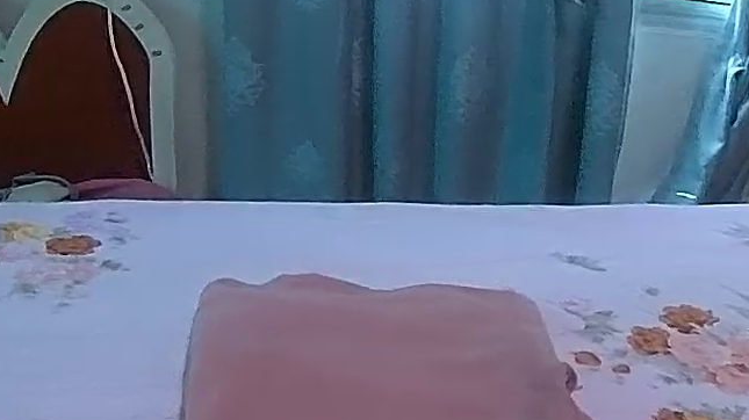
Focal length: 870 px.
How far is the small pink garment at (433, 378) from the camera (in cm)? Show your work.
Actual size ≈ 27.7 cm
Edges: (181, 393), (573, 371)
Apparent size = sqrt((573 - 181)^2 + (393 - 371)^2) = 393 px
Depth = focal length * actual size / apparent size = 870 * 27.7 / 393 = 61.3 cm
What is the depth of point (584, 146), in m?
1.73
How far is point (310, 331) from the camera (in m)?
0.66
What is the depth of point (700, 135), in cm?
177.9
